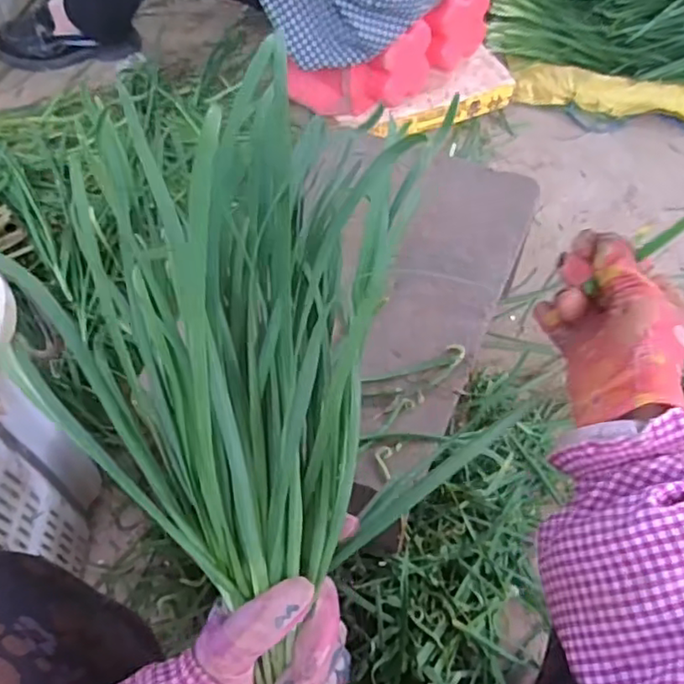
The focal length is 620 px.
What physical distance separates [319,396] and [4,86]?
1123mm

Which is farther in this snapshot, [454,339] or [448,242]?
[448,242]

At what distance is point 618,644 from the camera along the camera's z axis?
304 mm

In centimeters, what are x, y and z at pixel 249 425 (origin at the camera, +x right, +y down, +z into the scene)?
(-4.6, 4.5, 31.3)

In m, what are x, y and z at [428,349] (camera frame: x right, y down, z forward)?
(0.088, 0.013, 0.614)

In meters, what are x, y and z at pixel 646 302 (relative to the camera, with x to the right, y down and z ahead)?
(0.181, -0.020, 0.364)

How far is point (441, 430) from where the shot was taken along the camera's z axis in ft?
1.84

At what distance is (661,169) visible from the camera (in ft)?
3.46

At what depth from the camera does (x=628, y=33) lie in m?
1.12

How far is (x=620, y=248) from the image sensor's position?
1.298ft

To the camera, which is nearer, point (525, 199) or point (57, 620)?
point (57, 620)

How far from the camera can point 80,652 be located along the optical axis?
33.8 cm

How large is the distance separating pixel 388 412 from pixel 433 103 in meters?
0.69

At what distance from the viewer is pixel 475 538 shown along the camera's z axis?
26.74 inches

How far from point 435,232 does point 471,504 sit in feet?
1.03

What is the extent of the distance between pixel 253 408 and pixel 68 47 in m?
1.13

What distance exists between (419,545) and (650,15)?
3.301 feet

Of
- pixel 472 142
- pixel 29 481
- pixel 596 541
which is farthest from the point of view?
pixel 472 142

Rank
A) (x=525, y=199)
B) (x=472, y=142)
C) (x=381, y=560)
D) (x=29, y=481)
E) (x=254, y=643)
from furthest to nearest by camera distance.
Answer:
(x=472, y=142) → (x=525, y=199) → (x=381, y=560) → (x=29, y=481) → (x=254, y=643)

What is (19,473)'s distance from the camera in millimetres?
536

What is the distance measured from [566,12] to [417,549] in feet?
3.38

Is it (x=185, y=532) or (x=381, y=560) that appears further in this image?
(x=381, y=560)

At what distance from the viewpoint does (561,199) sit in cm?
102.8
